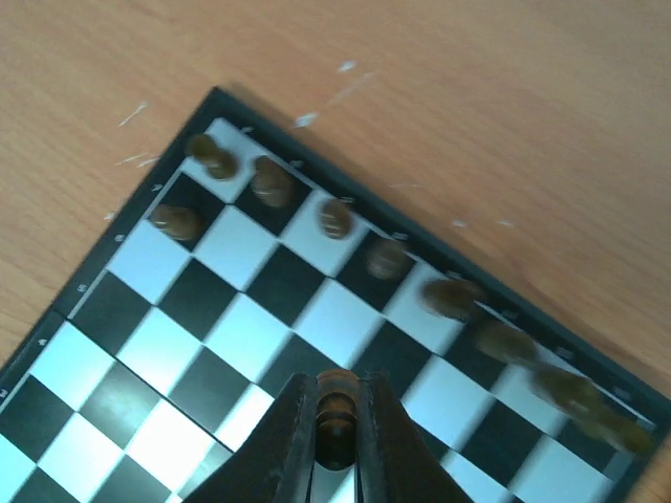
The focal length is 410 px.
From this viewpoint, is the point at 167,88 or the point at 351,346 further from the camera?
the point at 167,88

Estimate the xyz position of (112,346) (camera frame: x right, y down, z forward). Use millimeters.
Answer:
(-111, 48, 203)

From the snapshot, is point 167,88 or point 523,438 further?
point 167,88

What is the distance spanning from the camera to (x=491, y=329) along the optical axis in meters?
0.19

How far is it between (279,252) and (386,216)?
0.06m

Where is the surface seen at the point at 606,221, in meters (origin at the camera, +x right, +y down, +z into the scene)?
(0.142, -0.015, 0.213)

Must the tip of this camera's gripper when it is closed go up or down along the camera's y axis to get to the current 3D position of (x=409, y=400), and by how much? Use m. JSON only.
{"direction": "down", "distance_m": 0.037}

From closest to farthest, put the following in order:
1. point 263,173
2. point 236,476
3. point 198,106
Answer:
point 236,476 < point 263,173 < point 198,106

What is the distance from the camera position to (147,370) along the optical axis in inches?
7.92

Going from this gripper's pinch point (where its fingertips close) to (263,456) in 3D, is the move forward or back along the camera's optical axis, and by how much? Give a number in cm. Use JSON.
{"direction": "back", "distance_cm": 3.9}

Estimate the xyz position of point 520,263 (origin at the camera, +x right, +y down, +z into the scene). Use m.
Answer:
(0.096, 0.007, 0.213)

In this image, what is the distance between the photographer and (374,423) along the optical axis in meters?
0.07

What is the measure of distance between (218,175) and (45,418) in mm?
149

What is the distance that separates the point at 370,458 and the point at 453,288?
98 millimetres

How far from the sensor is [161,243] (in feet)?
0.68

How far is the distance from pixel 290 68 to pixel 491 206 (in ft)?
0.44

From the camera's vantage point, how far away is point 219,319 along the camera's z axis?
0.662 feet

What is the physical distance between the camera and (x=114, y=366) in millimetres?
202

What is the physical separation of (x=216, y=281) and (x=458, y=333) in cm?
12.1

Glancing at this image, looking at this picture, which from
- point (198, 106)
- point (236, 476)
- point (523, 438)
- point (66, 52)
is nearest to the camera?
point (236, 476)

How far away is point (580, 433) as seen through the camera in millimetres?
189

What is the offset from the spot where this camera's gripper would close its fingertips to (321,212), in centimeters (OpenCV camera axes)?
(-0.8, -5.1, 8.7)

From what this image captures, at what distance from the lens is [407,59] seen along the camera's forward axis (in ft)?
0.74

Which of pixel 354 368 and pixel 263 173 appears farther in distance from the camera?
pixel 354 368

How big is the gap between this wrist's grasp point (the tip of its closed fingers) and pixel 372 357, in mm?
104

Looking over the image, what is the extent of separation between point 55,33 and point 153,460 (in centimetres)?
24.5

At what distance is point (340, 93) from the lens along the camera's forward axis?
0.742 ft
